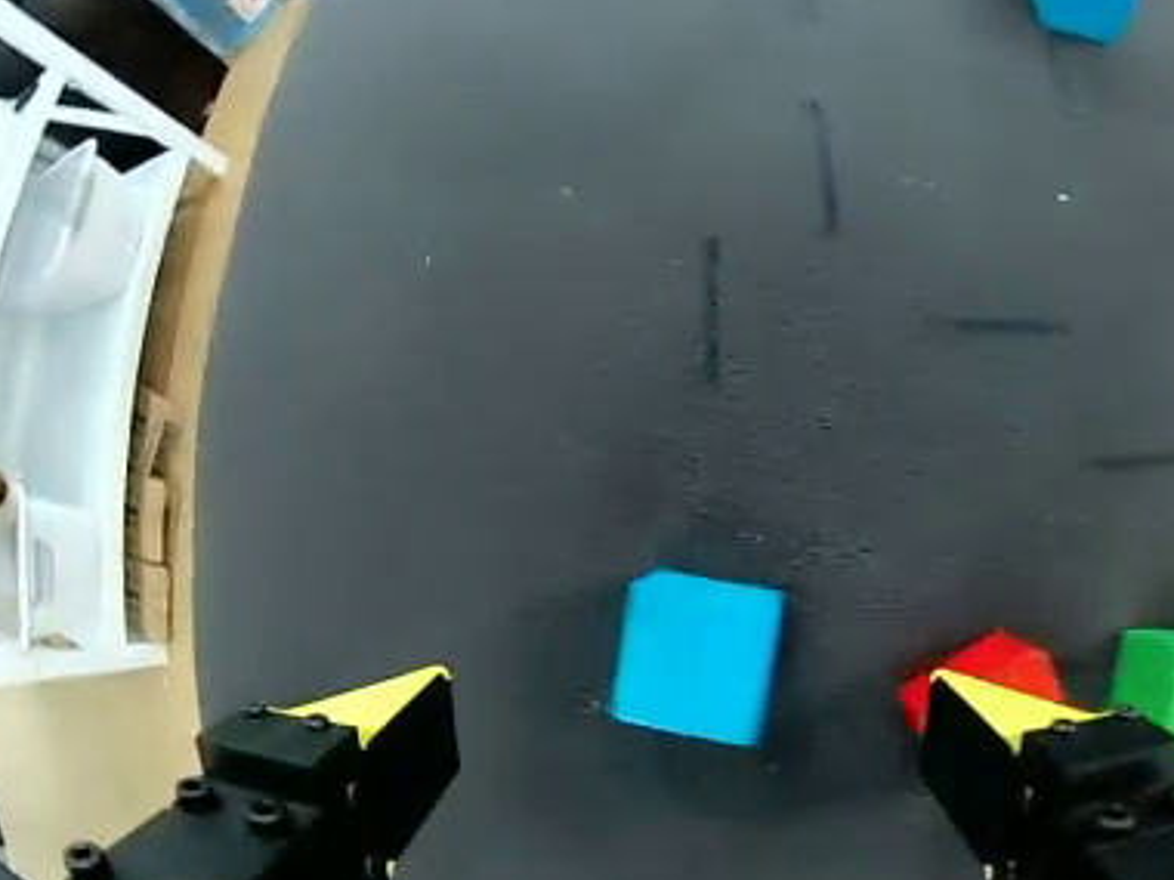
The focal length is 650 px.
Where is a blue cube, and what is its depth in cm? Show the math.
Location: (696, 659)
Endpoints: (623, 644), (769, 669)
Apparent size = √((769 - 623)² + (669 - 644)²) = 148 px
True size ≈ 3.0 cm
Distance from the camera = focal length × true size / apparent size = 650 × 3.0 / 148 = 13.2 cm
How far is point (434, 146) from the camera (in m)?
0.188
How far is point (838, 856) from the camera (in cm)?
14.1
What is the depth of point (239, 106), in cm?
115.7
